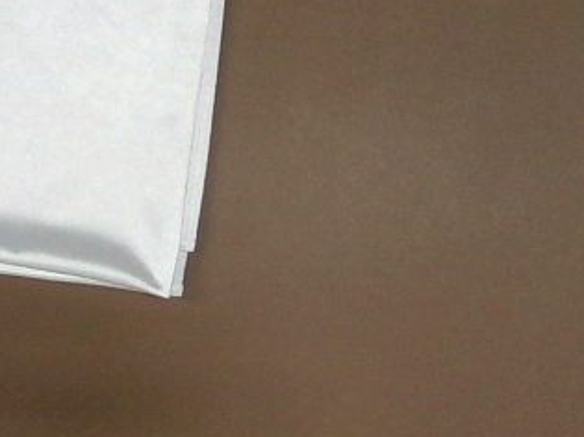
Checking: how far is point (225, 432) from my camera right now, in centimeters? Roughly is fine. ~59 centimeters
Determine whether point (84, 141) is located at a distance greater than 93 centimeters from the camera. no
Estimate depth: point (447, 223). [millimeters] ~609 millimeters
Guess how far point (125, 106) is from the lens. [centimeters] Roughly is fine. ~58 centimeters
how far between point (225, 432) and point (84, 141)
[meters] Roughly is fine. ~0.27 meters
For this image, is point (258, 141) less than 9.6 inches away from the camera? no
